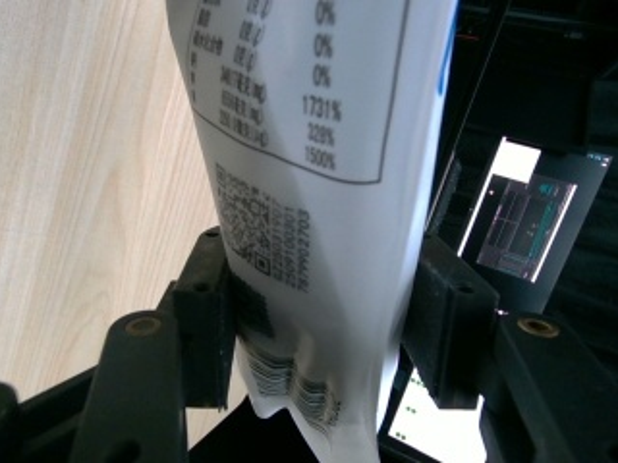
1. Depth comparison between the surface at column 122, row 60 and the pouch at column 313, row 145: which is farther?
the surface at column 122, row 60
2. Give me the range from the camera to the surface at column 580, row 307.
142.9 centimeters
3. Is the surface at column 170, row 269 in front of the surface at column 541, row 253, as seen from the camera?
yes
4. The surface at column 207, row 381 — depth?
7.8 centimeters
